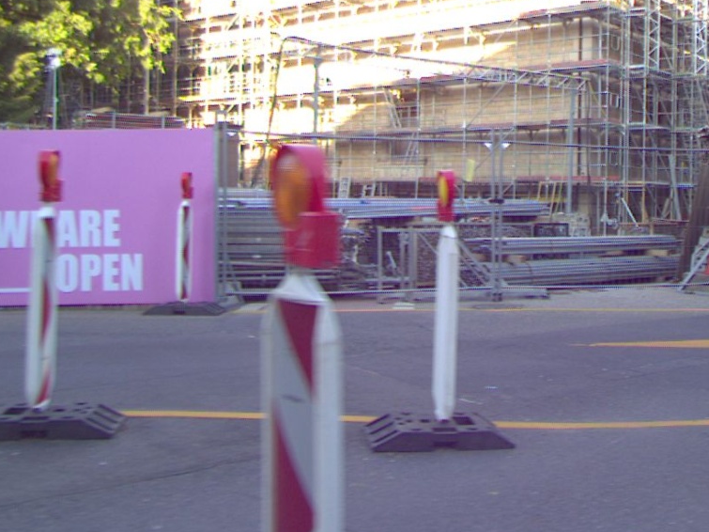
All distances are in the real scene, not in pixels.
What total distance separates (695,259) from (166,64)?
42.4 meters

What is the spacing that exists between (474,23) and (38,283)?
33.6m

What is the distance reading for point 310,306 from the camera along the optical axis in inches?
411

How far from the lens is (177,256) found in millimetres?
10383

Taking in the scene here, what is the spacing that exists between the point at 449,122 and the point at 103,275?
27.4 m

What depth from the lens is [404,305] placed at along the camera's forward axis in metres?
10.4

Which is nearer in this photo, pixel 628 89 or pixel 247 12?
pixel 628 89

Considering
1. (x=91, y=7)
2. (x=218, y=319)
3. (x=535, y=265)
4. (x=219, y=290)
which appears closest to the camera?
(x=218, y=319)

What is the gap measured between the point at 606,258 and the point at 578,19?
22236 mm

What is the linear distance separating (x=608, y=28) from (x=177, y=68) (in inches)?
1005

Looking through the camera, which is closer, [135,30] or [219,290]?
[219,290]

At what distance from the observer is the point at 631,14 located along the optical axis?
34091 millimetres

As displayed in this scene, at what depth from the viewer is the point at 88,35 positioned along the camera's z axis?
43.3m

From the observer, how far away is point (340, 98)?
4405 cm

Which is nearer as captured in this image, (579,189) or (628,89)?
(579,189)

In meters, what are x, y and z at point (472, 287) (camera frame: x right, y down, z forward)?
(1.55, 0.26, 11.88)

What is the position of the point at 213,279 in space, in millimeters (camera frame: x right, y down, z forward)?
(-1605, 138, 11013)

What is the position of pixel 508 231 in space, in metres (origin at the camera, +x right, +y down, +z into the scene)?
(2.24, -0.48, 13.18)

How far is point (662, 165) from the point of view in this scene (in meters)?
39.6

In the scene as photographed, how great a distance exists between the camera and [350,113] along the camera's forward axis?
4341 centimetres

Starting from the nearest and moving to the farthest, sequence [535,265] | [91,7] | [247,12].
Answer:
[535,265] → [91,7] → [247,12]

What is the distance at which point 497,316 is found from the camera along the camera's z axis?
9.66 metres

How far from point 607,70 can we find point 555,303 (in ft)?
89.0
